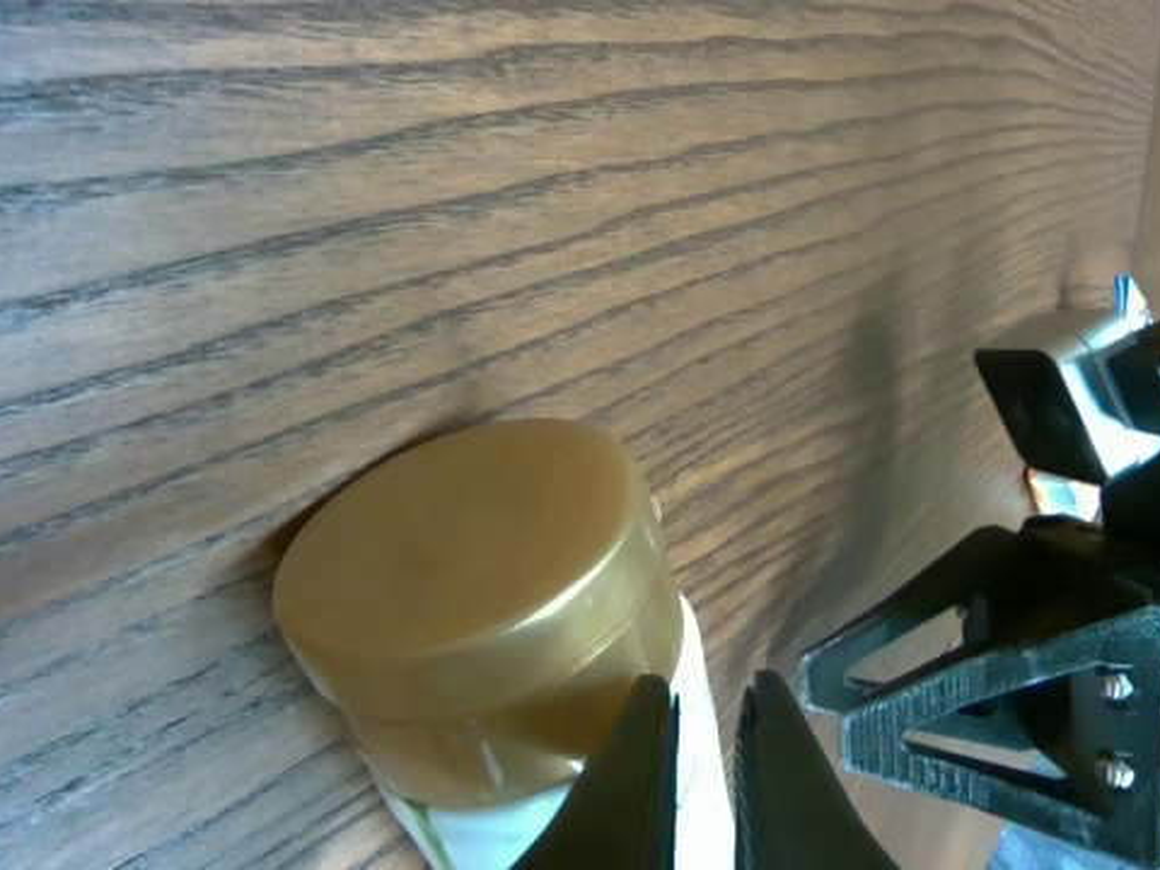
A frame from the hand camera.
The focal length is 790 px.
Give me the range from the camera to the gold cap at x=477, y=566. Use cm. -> Close to 10 cm.
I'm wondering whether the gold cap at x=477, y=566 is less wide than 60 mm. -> Yes.
